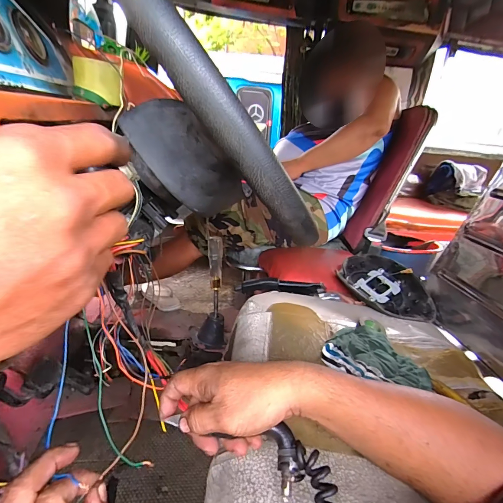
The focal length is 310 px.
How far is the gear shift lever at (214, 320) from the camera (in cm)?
88.0
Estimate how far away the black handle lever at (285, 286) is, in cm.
77.3
